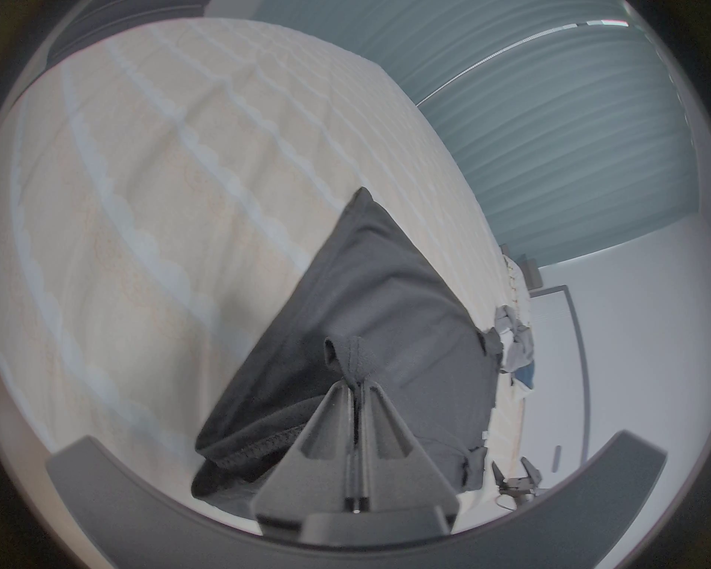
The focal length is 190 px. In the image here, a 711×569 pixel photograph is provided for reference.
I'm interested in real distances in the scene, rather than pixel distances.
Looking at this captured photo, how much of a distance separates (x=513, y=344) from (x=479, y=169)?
124.8 centimetres

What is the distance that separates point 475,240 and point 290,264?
661mm

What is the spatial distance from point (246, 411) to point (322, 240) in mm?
142

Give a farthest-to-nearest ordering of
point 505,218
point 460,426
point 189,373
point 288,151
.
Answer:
1. point 505,218
2. point 460,426
3. point 288,151
4. point 189,373

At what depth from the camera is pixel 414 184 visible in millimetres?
343

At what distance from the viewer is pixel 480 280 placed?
510mm

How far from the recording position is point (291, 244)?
0.146m

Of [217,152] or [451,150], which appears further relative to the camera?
[451,150]

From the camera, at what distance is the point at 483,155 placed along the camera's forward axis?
1029 millimetres

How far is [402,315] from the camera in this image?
20.5cm

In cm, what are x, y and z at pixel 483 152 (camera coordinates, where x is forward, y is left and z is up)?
(101.5, -88.5, 91.2)

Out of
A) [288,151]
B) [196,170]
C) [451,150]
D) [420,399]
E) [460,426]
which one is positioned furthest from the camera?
[451,150]

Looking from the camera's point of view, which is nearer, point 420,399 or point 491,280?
point 420,399

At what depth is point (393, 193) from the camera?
0.906ft

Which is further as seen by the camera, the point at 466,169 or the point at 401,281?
the point at 466,169

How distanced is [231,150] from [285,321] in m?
0.149

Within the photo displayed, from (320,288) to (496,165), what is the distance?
159.2 cm

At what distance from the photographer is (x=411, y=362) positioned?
0.199 metres

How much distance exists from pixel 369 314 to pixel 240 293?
108 millimetres

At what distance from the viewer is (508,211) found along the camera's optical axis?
1.230 meters

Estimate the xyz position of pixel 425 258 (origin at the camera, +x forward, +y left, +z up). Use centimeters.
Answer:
(26.5, -9.9, 3.7)

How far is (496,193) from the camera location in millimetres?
1175

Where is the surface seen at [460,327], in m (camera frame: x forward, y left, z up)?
(0.307, -0.184, -0.075)
